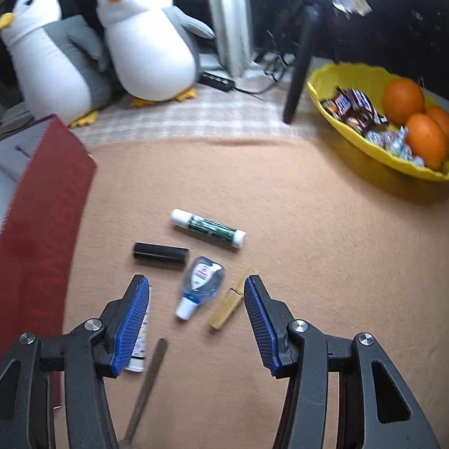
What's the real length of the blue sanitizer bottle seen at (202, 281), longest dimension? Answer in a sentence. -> The object referred to as the blue sanitizer bottle seen at (202, 281) is roughly 56 millimeters long.
